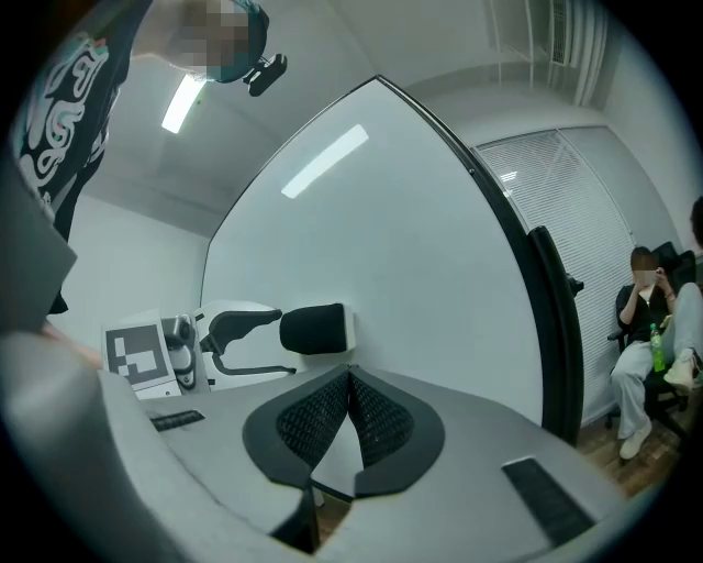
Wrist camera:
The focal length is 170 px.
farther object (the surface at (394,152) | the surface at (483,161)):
The surface at (483,161)
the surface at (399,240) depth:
7.0 inches
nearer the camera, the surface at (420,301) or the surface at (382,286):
The surface at (420,301)
